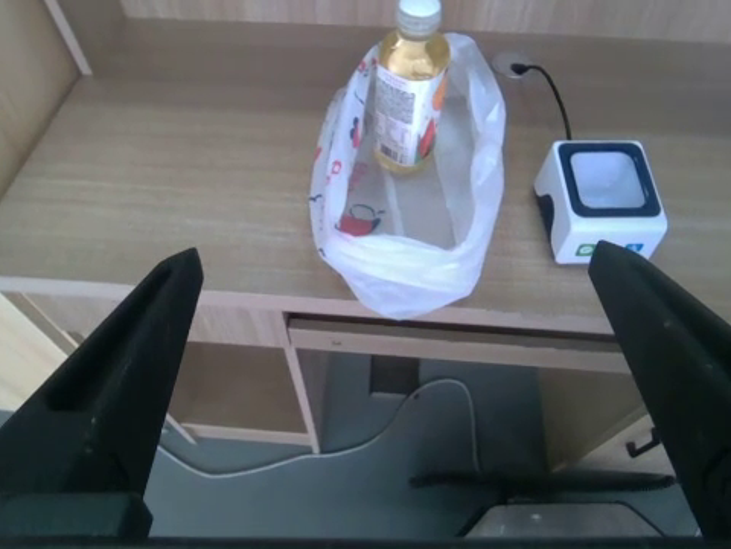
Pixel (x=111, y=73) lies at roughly 677 millimeters from the camera.
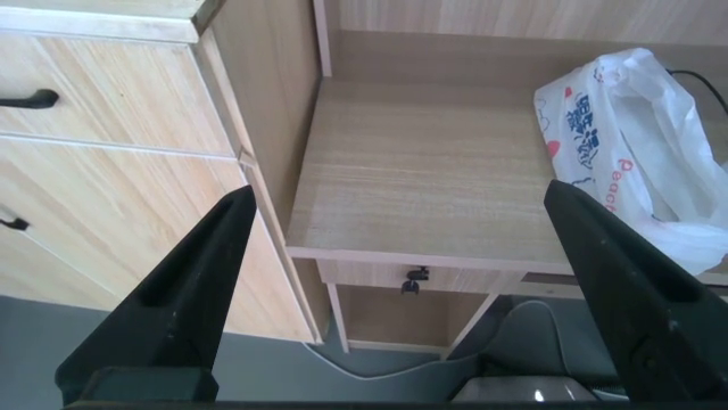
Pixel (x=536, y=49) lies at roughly 697 millimeters from the camera.
